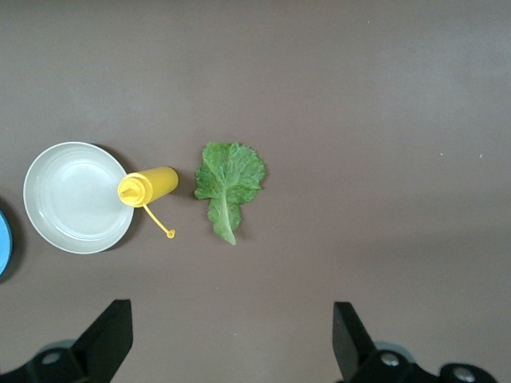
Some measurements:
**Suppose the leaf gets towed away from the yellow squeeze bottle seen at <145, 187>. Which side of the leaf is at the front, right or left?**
right

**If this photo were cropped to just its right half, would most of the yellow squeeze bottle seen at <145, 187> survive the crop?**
no

